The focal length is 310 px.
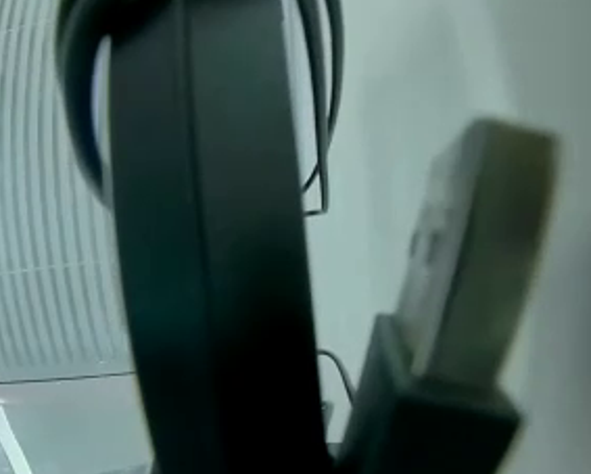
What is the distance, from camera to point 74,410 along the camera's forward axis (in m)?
0.367

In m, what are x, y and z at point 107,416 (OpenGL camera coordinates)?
(-0.282, -0.259, -0.380)

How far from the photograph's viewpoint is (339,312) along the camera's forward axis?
0.348 m

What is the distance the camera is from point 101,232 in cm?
37.5

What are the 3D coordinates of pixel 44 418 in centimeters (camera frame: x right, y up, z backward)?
(-38.6, -26.4, -35.4)

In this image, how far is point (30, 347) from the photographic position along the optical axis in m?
0.354

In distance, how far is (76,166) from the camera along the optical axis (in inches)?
14.22

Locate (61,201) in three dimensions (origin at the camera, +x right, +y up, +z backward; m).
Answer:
(-0.304, 0.054, -0.359)

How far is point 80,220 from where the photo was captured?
367mm

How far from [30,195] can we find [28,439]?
0.379 m

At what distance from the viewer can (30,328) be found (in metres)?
0.354

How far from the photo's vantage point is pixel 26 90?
1.099 feet

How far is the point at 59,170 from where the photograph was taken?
1.167 ft

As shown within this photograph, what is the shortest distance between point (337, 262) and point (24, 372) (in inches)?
18.67
